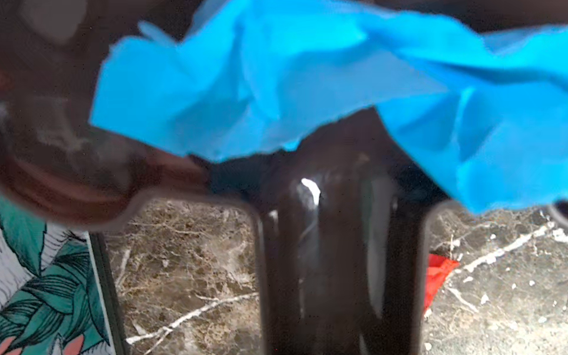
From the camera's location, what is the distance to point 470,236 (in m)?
0.35

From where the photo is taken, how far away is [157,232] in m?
0.45

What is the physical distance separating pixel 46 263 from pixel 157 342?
0.14 meters

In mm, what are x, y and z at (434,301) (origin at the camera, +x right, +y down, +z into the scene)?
(147, 113, 363)

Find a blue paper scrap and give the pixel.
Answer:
(399, 89)

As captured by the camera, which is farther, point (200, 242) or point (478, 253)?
point (200, 242)

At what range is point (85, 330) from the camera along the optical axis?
493mm

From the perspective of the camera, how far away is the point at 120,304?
18.22 inches

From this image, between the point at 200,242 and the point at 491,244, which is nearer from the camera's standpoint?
the point at 491,244

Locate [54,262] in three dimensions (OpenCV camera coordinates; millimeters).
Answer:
(-250, 91, 481)

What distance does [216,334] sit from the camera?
429 millimetres

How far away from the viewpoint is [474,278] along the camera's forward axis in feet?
1.16

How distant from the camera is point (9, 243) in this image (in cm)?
43.8

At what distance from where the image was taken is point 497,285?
346mm

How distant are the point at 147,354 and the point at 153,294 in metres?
0.06

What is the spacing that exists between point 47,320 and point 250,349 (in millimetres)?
218

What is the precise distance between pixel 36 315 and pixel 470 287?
440 millimetres
